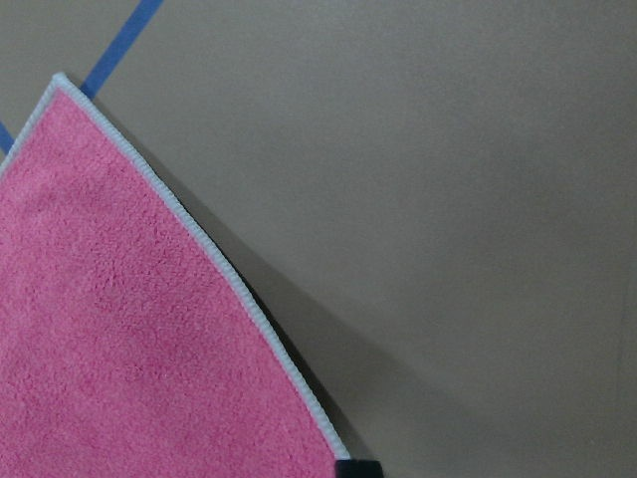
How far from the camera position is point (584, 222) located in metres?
0.159

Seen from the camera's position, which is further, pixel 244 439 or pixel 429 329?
pixel 244 439

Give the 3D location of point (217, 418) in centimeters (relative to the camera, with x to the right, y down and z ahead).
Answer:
(-4.6, 8.3, 20.9)

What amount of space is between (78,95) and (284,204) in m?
0.125

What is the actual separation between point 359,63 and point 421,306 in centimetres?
9.9

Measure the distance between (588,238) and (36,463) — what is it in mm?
293

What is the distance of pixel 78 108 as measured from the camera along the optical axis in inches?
9.09

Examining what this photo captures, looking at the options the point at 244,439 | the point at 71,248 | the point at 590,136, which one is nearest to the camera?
the point at 590,136

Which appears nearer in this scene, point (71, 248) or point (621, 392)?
point (621, 392)

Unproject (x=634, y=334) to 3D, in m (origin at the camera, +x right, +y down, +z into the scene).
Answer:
(0.107, 0.033, 0.155)

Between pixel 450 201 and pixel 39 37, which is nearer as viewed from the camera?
pixel 450 201

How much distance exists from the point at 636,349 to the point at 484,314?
0.164ft

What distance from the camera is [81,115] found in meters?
0.231

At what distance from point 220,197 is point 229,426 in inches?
4.07

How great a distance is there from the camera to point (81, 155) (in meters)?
0.232

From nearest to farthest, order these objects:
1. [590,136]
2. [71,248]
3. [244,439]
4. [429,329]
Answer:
1. [590,136]
2. [429,329]
3. [244,439]
4. [71,248]

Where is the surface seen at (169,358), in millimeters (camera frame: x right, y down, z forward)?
(-70, 57, 216)

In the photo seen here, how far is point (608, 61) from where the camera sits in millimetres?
154

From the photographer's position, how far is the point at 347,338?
19.0cm

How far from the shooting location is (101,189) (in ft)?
0.746

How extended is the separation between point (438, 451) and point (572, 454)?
0.047 meters

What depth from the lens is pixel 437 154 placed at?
17.4 centimetres

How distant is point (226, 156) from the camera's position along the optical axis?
20.4cm
